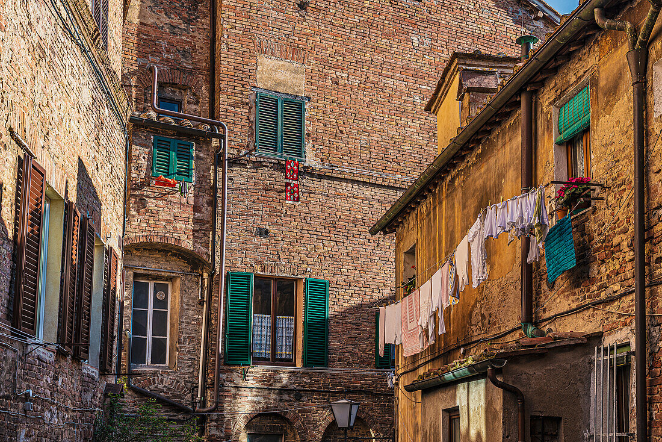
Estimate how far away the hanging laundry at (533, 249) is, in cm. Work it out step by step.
Edge pixels: (533, 235), (529, 263)
True size: about 31.4 cm
Size in the image = sqrt((533 - 529)^2 + (263 - 235)^2) = 28 px
Focal length: about 820 px
Depth = focal length * true size / size in the image = 820 * 31.4 / 28 = 919.6 cm
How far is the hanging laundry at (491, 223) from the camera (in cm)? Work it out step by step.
Edge pixels: (493, 204), (492, 237)
True size: about 37.6 cm
Size in the image = sqrt((493 - 492)^2 + (237 - 204)^2) = 33 px
Depth = focal length * true size / size in the image = 820 * 37.6 / 33 = 934.3 cm
